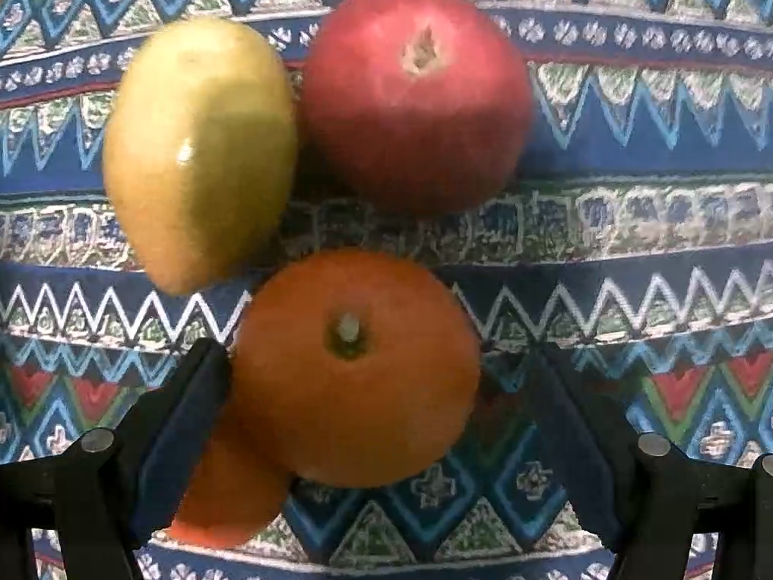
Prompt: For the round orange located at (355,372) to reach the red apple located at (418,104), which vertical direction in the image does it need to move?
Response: up

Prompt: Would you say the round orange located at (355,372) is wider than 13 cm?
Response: No.

